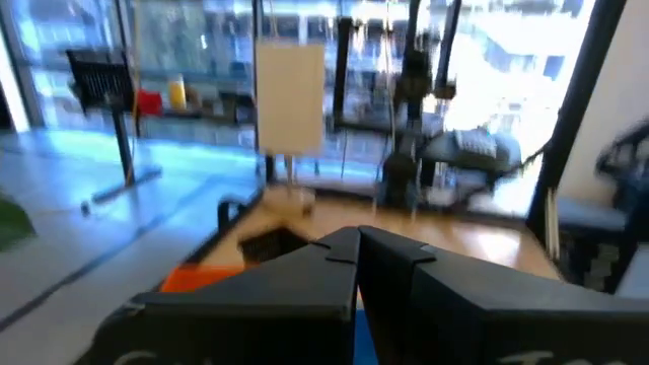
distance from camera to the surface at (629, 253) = 84.6 centimetres
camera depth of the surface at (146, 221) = 246.2 centimetres
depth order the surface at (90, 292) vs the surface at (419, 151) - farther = the surface at (90, 292)
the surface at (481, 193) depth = 89.2 centimetres
